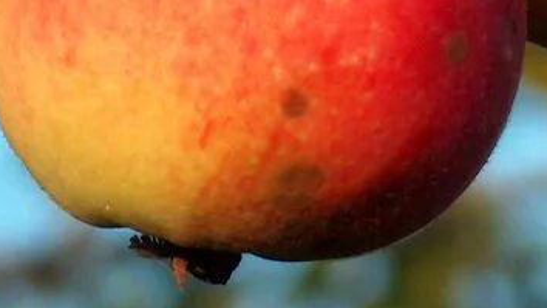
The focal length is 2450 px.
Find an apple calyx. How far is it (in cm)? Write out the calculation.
Pixel: (187, 259)
Endpoints: (127, 243), (235, 270)
Span in the image = √((235 − 127)² + (270 − 243)²) = 111 px
Actual span ≈ 1.3 cm
Distance from the camera = focal length × actual span / span in the image = 2450 × 1.3 / 111 = 28.7 cm
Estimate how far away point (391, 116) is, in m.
0.275
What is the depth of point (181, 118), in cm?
27.0
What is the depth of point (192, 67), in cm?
26.9
